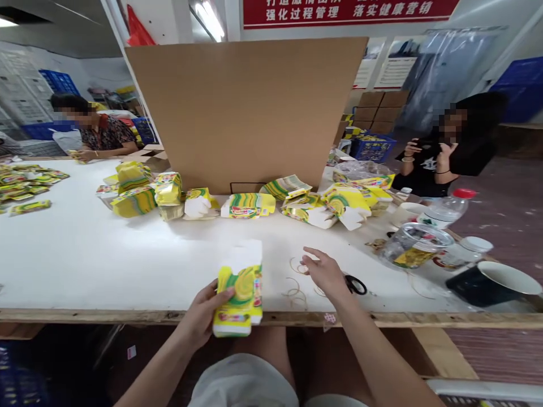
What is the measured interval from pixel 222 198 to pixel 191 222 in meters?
0.203

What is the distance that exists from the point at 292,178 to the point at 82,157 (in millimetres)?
1445

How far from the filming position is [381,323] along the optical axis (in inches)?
14.02

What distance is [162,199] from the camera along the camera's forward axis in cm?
51.2

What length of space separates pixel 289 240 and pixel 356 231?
227 millimetres

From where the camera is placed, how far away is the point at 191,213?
1.859 feet

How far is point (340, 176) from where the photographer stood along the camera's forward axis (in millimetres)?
867

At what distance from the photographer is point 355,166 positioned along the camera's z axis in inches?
34.32

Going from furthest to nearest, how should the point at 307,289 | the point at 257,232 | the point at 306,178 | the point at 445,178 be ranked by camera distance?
the point at 445,178 → the point at 306,178 → the point at 257,232 → the point at 307,289

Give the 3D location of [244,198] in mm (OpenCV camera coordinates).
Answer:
(-101, -23, 641)

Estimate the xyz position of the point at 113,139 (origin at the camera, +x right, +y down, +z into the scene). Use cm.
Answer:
(-121.8, -65.1, 118.2)

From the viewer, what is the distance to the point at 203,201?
0.589m

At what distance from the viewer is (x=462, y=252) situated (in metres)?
0.461

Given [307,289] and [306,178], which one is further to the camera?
[306,178]

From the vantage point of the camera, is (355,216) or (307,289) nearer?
(307,289)

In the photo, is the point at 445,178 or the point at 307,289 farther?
the point at 445,178

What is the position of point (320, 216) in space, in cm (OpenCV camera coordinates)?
(15.6, 5.7, 61.0)

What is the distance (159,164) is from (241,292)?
1.031 m

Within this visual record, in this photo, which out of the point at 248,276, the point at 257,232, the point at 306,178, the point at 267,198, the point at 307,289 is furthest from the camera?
the point at 306,178

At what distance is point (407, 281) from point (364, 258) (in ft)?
0.323

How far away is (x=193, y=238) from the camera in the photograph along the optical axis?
539 millimetres

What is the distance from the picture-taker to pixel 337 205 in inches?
23.87

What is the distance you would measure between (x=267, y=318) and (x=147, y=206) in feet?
2.020
